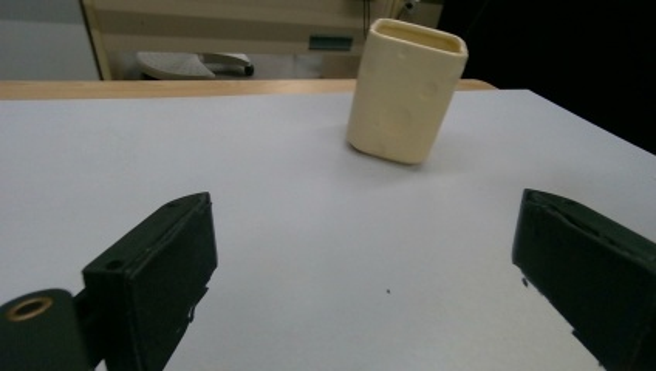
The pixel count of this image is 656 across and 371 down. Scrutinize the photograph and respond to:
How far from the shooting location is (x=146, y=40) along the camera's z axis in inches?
47.58

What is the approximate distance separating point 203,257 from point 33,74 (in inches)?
56.58

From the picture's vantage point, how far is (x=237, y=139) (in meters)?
0.313

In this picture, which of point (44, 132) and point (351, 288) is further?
point (44, 132)

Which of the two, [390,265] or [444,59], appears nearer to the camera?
[390,265]

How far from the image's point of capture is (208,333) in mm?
167

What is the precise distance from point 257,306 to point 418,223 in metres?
0.138

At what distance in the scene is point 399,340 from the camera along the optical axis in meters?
0.181

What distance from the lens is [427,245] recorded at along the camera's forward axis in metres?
0.242

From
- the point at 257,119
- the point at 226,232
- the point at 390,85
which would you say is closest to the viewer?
the point at 226,232

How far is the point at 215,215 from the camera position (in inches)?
9.12

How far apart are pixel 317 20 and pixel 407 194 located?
1331 mm

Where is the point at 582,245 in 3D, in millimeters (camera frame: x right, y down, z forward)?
(51, 12, 66)

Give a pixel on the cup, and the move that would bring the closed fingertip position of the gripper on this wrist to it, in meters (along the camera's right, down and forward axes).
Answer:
(406,88), offset (0.054, -0.085, 0.160)

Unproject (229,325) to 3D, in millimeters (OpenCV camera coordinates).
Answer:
(-50, 73, 172)

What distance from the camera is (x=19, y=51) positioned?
1051mm

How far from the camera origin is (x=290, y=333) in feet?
0.571

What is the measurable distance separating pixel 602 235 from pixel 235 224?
0.201 meters
